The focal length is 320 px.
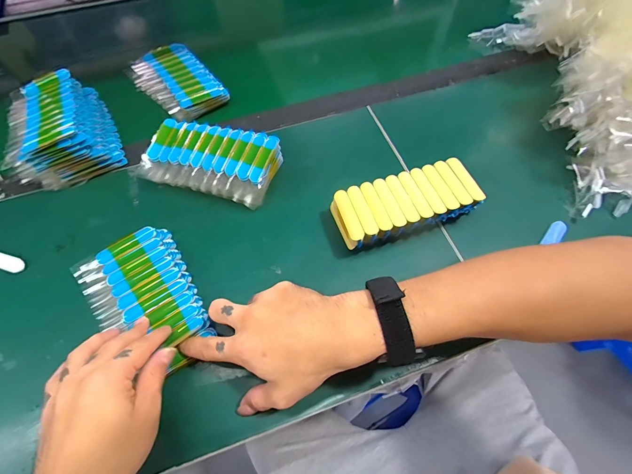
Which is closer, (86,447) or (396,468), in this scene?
(86,447)

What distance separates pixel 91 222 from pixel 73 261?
0.165 ft

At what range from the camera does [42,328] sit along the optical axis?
0.324 meters

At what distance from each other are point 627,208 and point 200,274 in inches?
19.66

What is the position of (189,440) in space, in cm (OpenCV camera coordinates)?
(-11.4, 18.3, 28.7)

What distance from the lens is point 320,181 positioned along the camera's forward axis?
0.411 metres

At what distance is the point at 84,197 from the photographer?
0.396 metres

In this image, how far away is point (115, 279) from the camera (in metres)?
0.329

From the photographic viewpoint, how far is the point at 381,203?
0.340 m

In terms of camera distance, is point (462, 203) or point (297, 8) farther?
point (297, 8)

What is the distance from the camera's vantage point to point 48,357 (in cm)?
31.1

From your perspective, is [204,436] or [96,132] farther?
[96,132]

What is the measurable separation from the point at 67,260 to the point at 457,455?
562 mm

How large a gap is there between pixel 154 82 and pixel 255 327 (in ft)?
1.391

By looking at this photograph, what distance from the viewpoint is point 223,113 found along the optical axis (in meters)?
1.564

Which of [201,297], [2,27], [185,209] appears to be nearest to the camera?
[201,297]

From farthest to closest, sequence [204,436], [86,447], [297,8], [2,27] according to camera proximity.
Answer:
[297,8], [2,27], [204,436], [86,447]

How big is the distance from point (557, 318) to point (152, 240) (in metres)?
0.374

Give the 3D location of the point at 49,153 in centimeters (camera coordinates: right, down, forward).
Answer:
(-31.2, -9.8, 37.4)

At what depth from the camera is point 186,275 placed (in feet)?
1.131

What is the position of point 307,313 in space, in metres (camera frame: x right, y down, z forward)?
(-0.007, 0.060, 0.249)

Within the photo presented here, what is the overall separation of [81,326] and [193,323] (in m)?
0.128

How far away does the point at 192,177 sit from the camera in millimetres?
383
